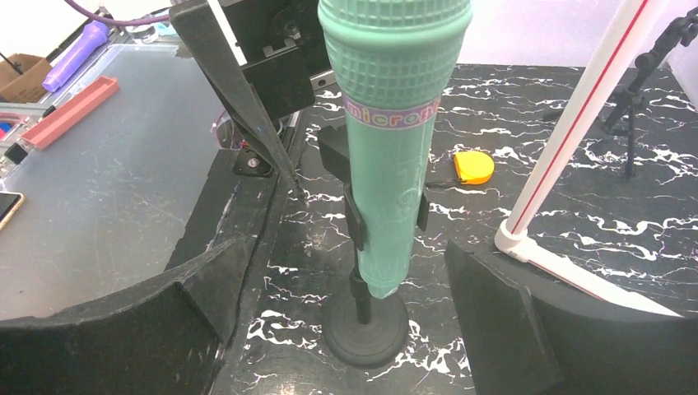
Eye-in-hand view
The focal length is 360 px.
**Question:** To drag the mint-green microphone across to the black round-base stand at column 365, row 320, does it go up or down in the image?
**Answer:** down

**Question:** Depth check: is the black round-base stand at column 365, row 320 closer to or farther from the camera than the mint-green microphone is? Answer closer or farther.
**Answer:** farther

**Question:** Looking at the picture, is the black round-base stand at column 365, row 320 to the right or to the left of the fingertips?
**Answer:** right

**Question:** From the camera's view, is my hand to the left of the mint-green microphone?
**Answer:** Yes

